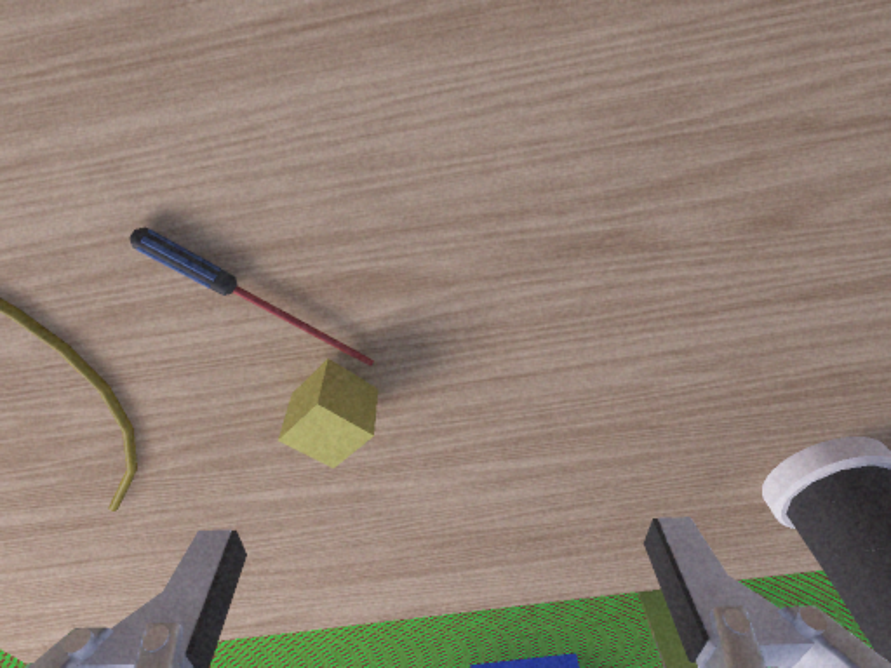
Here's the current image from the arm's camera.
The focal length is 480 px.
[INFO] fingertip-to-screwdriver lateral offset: 106 millimetres to the left.
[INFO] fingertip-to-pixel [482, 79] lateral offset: 18 millimetres to the right.
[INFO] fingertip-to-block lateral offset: 58 millimetres to the left.
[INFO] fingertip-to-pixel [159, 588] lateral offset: 249 millimetres to the left.
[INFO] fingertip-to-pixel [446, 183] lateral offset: 4 millimetres to the right.
